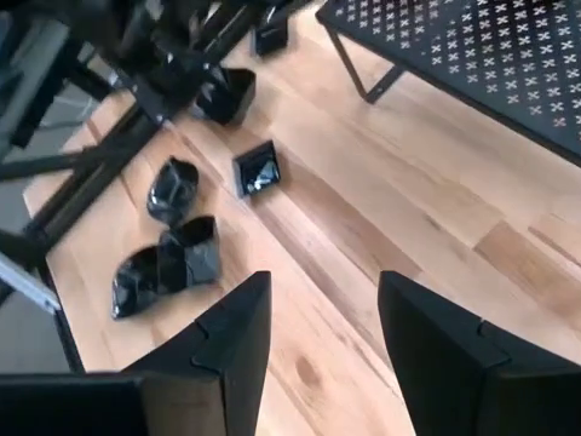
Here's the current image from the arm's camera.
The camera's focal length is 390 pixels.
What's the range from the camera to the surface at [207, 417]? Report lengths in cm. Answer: 5.2 centimetres
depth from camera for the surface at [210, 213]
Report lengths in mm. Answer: 522 millimetres
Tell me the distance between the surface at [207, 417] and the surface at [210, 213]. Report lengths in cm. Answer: 48.1 centimetres
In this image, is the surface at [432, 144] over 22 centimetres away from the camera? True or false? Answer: true
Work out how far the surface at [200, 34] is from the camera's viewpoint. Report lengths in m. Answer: 0.644 metres
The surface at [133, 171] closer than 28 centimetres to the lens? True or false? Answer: false
